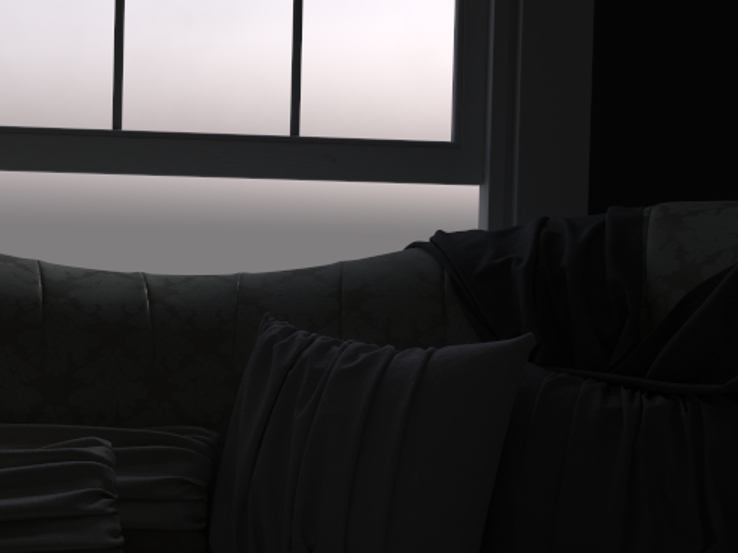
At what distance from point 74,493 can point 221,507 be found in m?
0.35

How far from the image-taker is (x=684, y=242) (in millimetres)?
2547

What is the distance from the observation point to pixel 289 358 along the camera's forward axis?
94.7 inches

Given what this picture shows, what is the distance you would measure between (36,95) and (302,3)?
68 cm

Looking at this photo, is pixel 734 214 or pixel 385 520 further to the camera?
pixel 734 214

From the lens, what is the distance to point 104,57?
3163mm

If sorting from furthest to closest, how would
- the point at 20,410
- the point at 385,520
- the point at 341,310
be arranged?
the point at 341,310
the point at 20,410
the point at 385,520

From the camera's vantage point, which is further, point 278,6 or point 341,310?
point 278,6

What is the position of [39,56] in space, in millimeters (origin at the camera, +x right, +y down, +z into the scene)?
(-782, -523, 3139)

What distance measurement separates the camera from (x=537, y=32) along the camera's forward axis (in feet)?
10.5

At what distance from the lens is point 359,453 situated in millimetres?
2242

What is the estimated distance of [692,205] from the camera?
104 inches

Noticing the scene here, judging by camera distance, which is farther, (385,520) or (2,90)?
(2,90)

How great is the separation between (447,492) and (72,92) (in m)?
1.49

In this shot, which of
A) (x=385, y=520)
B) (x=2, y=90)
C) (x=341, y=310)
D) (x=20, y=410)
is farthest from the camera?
(x=2, y=90)

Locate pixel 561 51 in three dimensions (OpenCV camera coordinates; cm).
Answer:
(46, -54, 322)

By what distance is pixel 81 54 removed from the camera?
10.3 ft

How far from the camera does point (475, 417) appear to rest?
2261mm

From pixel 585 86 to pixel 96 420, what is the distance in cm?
146

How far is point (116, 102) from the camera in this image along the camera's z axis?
316cm

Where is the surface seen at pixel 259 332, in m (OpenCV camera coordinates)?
(-0.21, 0.11, 2.51)

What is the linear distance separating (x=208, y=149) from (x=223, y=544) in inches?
45.0

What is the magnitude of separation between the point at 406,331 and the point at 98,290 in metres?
0.62
